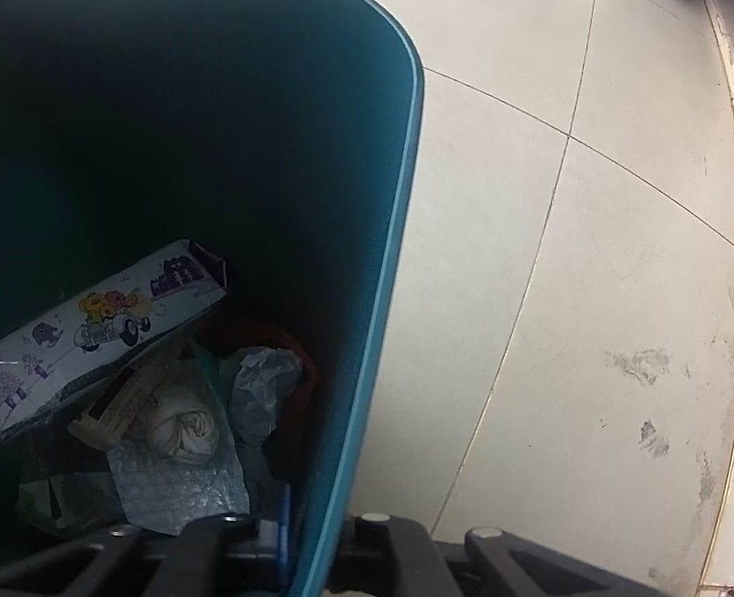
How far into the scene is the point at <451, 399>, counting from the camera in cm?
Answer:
It's about 37.7 centimetres away.
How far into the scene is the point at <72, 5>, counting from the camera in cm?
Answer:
It's about 12.6 centimetres away.
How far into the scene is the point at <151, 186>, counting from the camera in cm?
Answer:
It's about 21.9 centimetres away.
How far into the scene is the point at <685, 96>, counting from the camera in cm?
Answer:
It's about 62.0 centimetres away.
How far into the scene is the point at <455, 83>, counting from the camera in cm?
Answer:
It's about 53.0 centimetres away.
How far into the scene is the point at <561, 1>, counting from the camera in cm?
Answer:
It's about 66.7 centimetres away.
